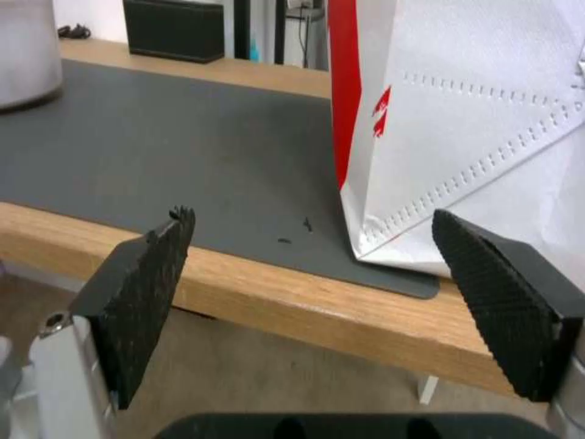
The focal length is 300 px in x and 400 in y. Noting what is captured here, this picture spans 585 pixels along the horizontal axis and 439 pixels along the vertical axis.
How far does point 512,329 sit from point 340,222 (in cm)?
21.2

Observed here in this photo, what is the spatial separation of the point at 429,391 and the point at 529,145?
988mm

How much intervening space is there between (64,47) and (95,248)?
0.707 metres

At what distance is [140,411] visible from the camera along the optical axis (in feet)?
3.306

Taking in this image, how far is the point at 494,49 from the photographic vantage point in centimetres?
17.8

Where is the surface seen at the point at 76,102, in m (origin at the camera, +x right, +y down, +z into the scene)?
(-0.341, -0.139, 0.462)

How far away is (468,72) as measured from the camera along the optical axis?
18.6 cm

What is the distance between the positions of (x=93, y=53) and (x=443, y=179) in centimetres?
82.0

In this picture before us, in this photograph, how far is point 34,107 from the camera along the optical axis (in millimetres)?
431

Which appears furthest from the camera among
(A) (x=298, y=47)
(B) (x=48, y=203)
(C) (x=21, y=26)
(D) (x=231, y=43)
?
(A) (x=298, y=47)

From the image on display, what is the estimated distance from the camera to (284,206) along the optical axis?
0.308 m

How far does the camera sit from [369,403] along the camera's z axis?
1.067 meters

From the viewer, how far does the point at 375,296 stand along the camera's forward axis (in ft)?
0.792

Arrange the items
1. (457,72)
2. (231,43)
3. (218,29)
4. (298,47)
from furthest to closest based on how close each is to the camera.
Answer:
(298,47) > (231,43) > (218,29) > (457,72)

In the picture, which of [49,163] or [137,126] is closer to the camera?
[49,163]

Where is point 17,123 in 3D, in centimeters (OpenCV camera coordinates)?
(-36.3, -9.5, 38.8)

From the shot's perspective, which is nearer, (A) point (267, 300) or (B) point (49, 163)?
(A) point (267, 300)

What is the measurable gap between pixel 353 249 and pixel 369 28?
12.8 centimetres

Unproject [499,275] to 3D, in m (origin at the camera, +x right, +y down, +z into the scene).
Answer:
(0.063, 0.013, 0.091)

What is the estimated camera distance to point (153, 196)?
302mm

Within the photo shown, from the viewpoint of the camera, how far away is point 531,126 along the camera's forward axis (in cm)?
18.7

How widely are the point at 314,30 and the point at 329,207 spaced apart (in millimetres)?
1957

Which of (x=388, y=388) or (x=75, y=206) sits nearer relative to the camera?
(x=75, y=206)
